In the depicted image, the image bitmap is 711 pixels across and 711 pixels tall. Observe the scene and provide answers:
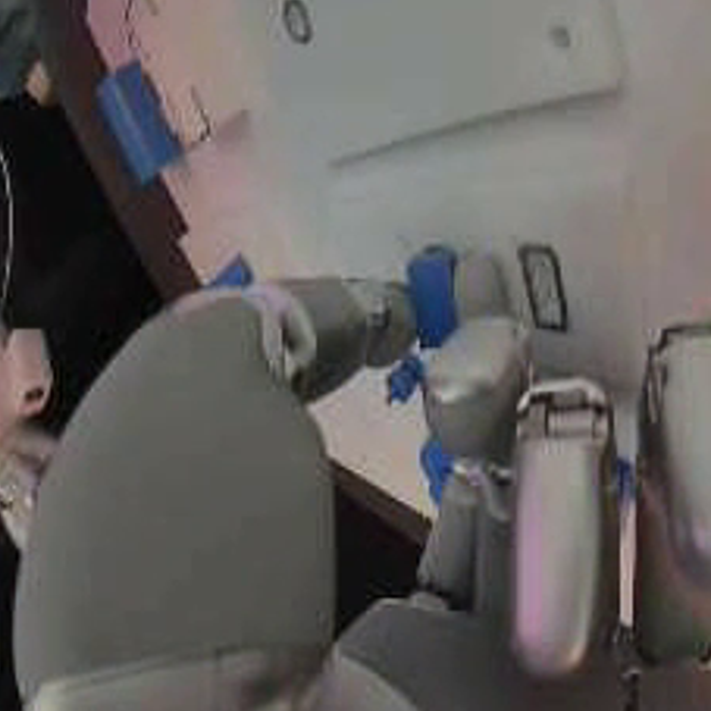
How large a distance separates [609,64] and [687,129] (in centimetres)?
2.1

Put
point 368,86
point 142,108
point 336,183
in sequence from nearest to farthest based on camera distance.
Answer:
1. point 368,86
2. point 336,183
3. point 142,108

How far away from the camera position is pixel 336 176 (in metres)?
0.16

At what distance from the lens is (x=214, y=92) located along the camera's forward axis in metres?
0.17

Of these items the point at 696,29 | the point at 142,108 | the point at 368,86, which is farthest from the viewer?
the point at 142,108

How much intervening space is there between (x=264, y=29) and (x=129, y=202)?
16.70 inches

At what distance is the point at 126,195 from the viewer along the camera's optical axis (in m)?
0.47

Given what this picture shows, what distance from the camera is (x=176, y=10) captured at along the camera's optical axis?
0.491ft

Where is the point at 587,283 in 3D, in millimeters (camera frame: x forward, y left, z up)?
(99, -60, 15)

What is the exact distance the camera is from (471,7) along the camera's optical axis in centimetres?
8.1

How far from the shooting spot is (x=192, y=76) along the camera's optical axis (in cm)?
16.3

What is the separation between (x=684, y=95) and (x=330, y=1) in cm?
9.3

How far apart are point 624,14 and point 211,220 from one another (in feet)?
0.85

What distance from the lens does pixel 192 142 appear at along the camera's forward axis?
0.617 ft

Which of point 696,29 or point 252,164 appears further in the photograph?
point 252,164

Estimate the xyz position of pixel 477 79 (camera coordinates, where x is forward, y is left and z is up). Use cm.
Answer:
(9.0, -2.8, 5.3)

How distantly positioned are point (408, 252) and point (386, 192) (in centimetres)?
1.8

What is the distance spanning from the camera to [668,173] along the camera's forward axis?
0.245 feet

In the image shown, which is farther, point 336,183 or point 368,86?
point 336,183

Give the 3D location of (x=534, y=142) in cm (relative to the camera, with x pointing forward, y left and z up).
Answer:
(9.6, -4.4, 4.3)

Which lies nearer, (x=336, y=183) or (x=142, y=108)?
(x=336, y=183)

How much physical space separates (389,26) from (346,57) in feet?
0.07

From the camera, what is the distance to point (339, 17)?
10.7cm
